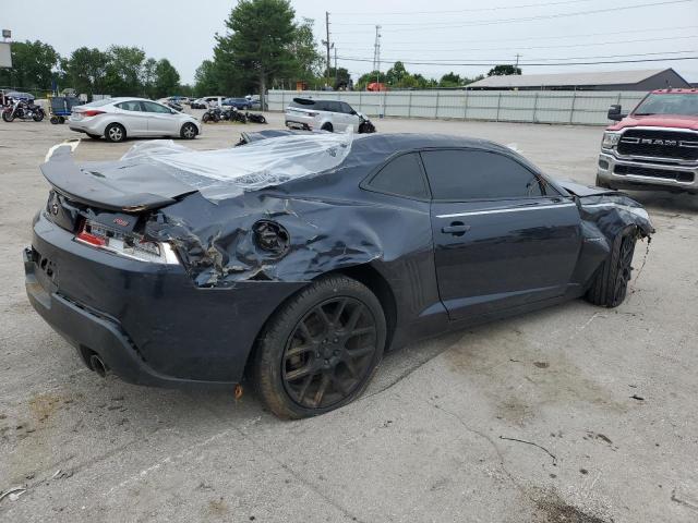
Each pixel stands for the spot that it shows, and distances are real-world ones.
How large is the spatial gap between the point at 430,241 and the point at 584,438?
4.39 ft

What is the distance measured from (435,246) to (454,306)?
1.51 ft

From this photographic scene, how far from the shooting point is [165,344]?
2.47 m

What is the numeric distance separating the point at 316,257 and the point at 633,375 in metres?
2.36

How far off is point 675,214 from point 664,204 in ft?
3.47

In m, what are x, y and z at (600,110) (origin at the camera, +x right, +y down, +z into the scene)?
(16.66, -10.01, 37.12)

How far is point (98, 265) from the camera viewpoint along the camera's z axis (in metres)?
2.49

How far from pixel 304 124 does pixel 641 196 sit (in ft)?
51.5

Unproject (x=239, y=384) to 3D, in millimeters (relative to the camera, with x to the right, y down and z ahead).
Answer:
(-531, 594, 2715)

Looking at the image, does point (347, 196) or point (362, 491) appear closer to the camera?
point (362, 491)

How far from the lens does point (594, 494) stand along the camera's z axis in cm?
252

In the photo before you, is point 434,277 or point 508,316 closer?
point 434,277

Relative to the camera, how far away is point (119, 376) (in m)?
2.53

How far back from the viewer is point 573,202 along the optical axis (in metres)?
4.28

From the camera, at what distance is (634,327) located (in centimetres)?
450

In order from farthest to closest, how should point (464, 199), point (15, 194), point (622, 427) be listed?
point (15, 194), point (464, 199), point (622, 427)

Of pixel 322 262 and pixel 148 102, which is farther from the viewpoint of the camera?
pixel 148 102

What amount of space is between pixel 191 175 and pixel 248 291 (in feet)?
2.76

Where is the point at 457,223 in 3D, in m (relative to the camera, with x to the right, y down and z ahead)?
(0.67, -0.23, 3.47)

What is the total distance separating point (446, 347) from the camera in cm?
396

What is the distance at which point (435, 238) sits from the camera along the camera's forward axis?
3330 mm

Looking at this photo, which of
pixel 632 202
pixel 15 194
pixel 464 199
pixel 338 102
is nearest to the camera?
pixel 464 199

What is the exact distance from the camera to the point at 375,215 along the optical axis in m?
3.09
